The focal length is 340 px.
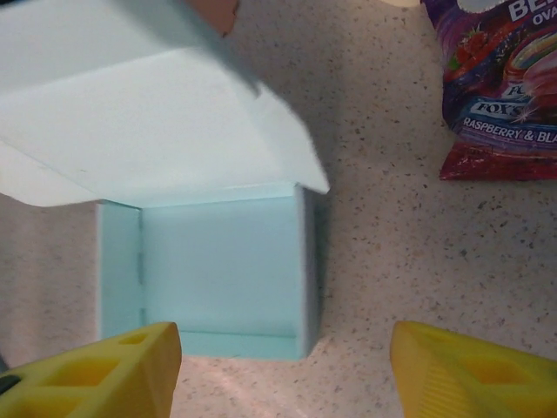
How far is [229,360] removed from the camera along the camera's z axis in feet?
0.818

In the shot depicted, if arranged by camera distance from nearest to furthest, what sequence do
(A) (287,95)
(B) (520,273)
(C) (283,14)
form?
(B) (520,273), (A) (287,95), (C) (283,14)

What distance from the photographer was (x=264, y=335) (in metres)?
0.229

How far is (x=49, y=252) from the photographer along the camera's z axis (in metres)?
0.363

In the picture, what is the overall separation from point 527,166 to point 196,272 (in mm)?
223

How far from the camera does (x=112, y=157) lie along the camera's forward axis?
18.5cm

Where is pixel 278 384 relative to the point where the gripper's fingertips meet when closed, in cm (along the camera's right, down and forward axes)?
(-0.2, 8.2, 13.7)

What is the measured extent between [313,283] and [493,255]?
0.109 metres

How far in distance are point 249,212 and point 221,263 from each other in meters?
0.043

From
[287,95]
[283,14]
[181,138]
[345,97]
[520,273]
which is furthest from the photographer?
[283,14]

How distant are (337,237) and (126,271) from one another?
0.531 feet

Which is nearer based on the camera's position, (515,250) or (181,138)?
(181,138)

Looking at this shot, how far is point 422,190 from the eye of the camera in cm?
22.5

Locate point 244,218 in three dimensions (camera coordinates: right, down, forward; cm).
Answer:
(-2.6, 0.4, 24.9)

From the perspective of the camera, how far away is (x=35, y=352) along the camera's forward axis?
33.3cm

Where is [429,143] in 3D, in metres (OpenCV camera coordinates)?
(0.102, -0.047, 0.231)

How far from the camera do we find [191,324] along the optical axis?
25.2cm

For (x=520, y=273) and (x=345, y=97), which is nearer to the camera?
(x=520, y=273)

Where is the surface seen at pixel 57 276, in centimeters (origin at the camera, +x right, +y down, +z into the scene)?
(-23.0, 6.6, 34.8)

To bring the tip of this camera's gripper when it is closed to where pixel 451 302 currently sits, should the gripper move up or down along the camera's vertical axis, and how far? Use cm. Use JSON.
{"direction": "down", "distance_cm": 1.9}

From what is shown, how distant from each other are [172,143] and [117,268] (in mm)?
132

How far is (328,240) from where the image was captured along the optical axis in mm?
242

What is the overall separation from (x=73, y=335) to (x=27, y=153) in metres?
0.208

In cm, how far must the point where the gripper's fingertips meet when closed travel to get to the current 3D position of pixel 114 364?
4.3

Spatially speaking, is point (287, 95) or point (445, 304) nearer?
point (445, 304)

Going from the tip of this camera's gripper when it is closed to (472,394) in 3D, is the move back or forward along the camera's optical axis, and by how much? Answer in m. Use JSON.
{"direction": "back", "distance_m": 0.036}

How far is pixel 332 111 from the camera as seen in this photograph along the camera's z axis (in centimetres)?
26.7
